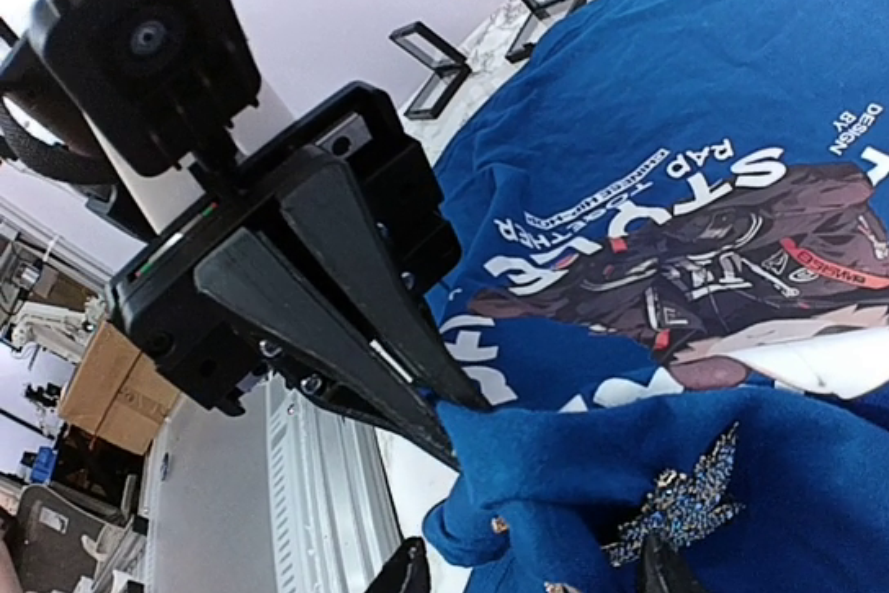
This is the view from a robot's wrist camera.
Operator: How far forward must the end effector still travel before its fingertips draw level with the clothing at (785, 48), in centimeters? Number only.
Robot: 24.2
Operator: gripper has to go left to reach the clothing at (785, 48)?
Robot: nope
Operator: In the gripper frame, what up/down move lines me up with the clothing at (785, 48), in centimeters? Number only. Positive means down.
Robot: -8.8
